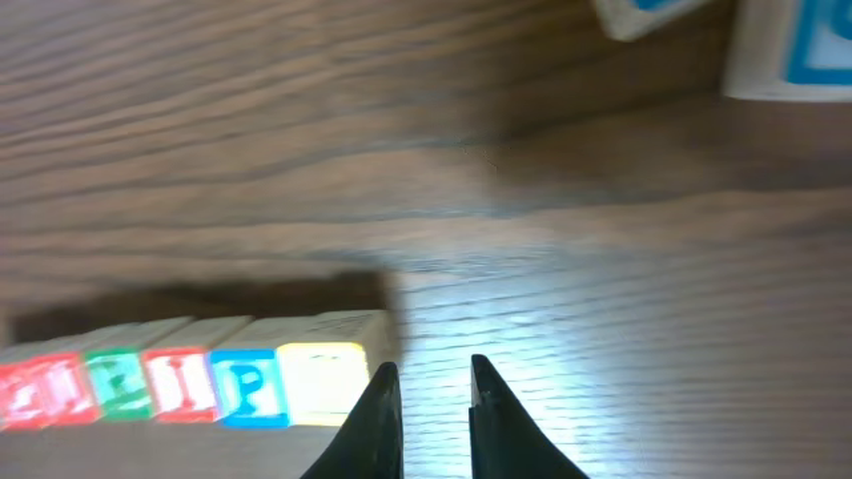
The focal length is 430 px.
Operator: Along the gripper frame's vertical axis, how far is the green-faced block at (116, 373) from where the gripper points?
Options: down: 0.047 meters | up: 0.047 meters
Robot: down: 0.047 meters
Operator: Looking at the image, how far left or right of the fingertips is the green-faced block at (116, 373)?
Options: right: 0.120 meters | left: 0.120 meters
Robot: left: 0.120 meters
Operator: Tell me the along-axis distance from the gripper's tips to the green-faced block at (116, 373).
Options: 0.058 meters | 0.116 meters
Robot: 0.058 meters
